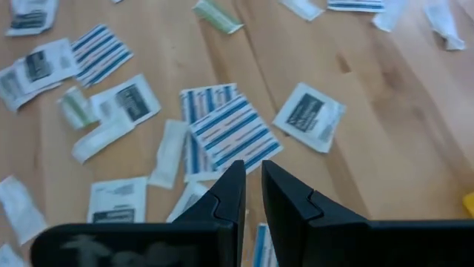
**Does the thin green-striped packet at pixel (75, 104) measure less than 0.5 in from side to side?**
No.

